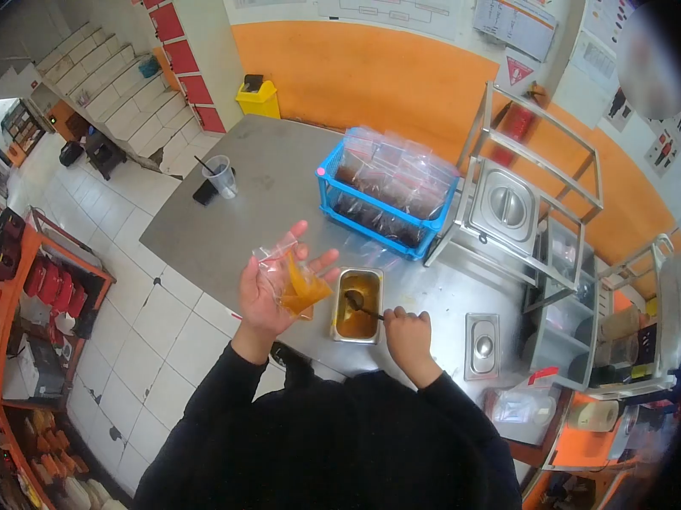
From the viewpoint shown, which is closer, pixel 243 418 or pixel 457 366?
pixel 243 418

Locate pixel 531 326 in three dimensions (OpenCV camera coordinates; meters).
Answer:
(0.568, 0.206, 0.597)

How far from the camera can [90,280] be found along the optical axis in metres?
1.25

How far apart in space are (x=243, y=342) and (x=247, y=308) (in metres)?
0.06

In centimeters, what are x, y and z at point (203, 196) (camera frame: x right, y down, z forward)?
(-45.5, -19.9, 77.5)

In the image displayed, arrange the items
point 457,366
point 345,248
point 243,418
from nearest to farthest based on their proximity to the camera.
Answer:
point 243,418, point 457,366, point 345,248

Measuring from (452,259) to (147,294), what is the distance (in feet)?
6.00

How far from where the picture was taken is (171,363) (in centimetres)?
126.9

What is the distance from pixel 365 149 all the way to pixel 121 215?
2315 mm

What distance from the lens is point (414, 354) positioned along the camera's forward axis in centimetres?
39.4

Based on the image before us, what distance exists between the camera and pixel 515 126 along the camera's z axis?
1118 millimetres

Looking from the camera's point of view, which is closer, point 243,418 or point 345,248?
point 243,418

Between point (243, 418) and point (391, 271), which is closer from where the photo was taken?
point (243, 418)

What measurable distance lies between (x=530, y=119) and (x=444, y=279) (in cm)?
115.6

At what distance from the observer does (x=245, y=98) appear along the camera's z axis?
169.1 centimetres

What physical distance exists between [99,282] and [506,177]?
2335 millimetres

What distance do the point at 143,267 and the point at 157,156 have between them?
1.03m

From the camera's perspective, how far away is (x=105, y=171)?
180.1cm

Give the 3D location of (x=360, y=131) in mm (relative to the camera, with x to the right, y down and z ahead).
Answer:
(55, -312, 610)

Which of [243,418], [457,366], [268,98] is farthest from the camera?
[268,98]

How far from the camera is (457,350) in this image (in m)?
0.59

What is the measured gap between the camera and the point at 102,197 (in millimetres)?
1742

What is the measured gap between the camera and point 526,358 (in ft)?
1.85
